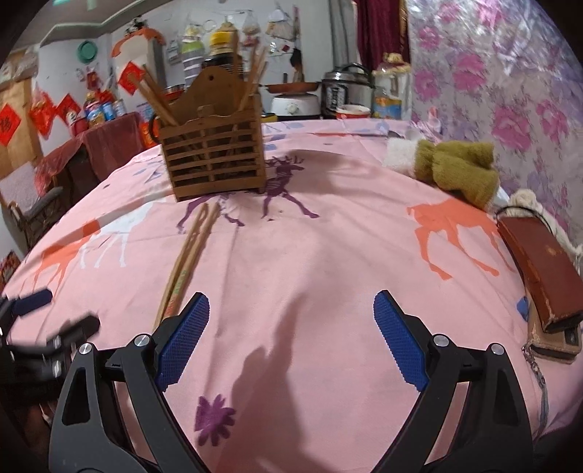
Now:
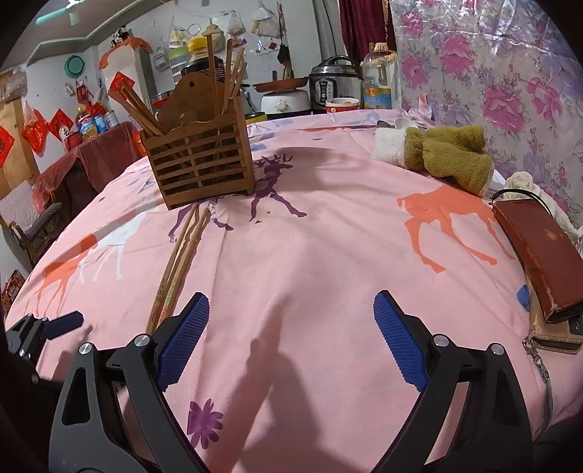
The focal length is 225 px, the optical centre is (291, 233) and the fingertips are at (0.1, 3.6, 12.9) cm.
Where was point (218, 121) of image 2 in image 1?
[236, 117]
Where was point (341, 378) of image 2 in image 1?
[352, 377]
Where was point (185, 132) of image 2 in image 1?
[201, 125]
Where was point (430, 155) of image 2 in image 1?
[440, 167]
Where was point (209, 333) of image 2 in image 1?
[220, 327]
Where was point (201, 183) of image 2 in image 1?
[213, 177]
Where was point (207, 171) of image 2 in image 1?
[219, 166]
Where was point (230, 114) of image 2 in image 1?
[249, 111]
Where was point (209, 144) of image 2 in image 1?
[224, 139]
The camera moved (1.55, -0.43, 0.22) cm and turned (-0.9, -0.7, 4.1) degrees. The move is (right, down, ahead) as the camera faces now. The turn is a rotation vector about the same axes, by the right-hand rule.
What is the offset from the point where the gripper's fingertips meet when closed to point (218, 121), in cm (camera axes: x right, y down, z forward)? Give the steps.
Match in image 1: (236, 117)
Lens distortion: too large to triangulate
Estimated depth ≈ 25.1 cm
Right of the camera ≈ -9.4 cm
Down from the camera ≈ -14.3 cm
From the fingertips = (right, down, depth) − fingertips = (-9.4, -14.3, 25.1) − (0.1, 3.6, 12.9) = (-9.5, -17.9, 12.2) cm
If I closed now, would that point be between the fingertips? no
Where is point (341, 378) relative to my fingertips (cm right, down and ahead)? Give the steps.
Match in image 1: (352, 377)
Lens distortion: too large to triangulate
Estimated depth ≈ 11.0 cm
Right of the camera ≈ 2.9 cm
Down from the camera ≈ 8.6 cm
From the fingertips = (right, down, depth) − fingertips = (2.9, 8.6, 11.0) − (0.1, 3.6, 12.9) = (2.8, 5.0, -1.9) cm
If I closed now, would that point be between the fingertips? no
